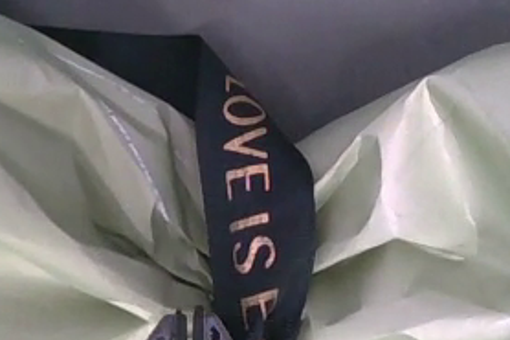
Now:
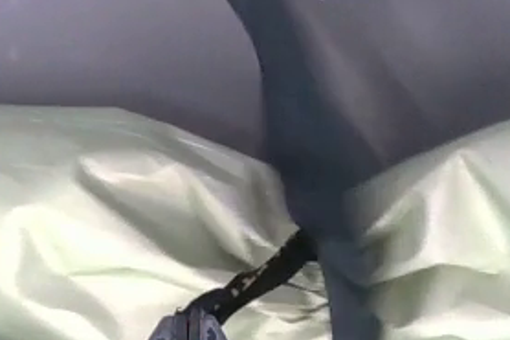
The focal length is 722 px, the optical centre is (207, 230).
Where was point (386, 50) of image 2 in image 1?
out of view
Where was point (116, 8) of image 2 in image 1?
out of view
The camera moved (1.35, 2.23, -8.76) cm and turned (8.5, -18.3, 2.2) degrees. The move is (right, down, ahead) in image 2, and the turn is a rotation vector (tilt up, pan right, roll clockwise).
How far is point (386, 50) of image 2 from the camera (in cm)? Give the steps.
Match in image 1: out of view, so can't triangulate
Depth ≈ 25.4 cm
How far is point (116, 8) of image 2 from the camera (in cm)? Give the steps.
Match in image 1: out of view, so can't triangulate
Depth ≈ 30.0 cm
